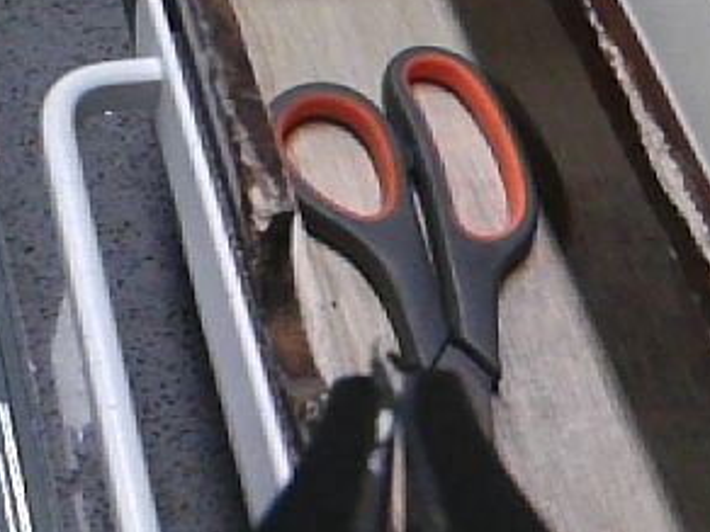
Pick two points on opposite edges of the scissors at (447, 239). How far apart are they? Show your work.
Real size ≈ 5.0 cm
Edge pixels: (361, 269), (536, 210)
Size in pixels = √((536 − 361)² + (269 − 210)²) = 185 px
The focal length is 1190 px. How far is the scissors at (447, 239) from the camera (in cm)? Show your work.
Depth = focal length × real size / size in pixels = 1190 × 5.0 / 185 = 32.2 cm
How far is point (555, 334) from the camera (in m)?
0.306
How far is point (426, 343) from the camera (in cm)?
29.5
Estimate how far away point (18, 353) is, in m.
0.406
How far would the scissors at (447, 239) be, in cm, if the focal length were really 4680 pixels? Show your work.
Depth = focal length × real size / size in pixels = 4680 × 5.0 / 185 = 126.5 cm
